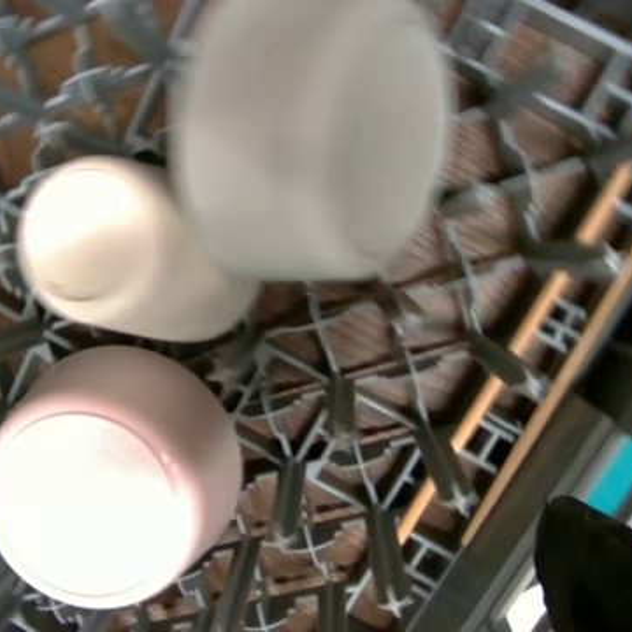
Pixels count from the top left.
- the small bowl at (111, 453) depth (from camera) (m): 0.23
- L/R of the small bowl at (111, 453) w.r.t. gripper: left
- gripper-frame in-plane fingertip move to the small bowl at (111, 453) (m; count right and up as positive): [-0.06, -0.08]
